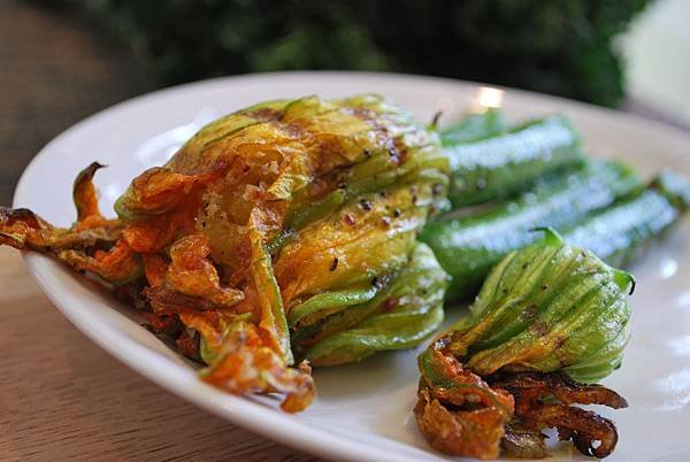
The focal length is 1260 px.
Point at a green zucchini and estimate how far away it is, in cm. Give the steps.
Location: (519, 218)
Edges: (441, 262), (631, 170)
Size in the image = √((631 − 441)² + (262 − 170)²) = 211 px
True size ≈ 6.5 cm
Depth = focal length × true size / size in the image = 1260 × 6.5 / 211 = 38.8 cm
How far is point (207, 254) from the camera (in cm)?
30.0
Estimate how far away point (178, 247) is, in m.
0.30
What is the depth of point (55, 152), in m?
0.36
